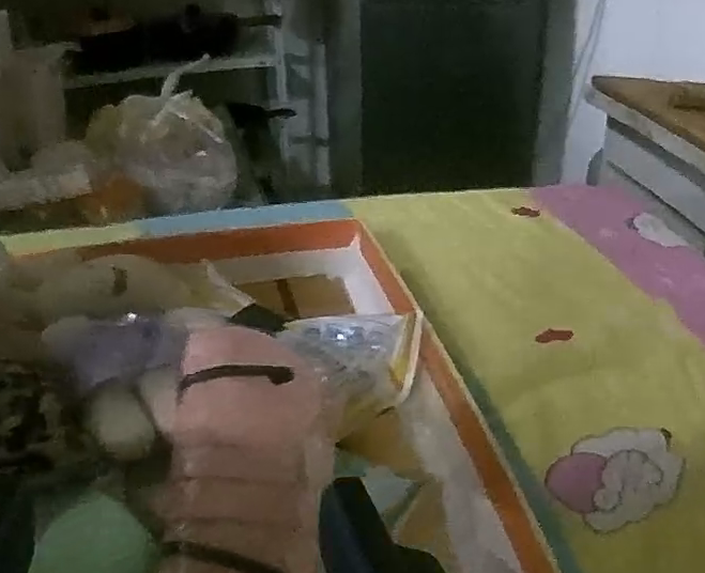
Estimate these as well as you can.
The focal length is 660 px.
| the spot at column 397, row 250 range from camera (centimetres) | 37.3 |
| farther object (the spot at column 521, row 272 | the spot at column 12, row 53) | spot at column 12, row 53 |
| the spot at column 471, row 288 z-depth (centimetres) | 33.9 |
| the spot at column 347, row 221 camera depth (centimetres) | 32.7 |
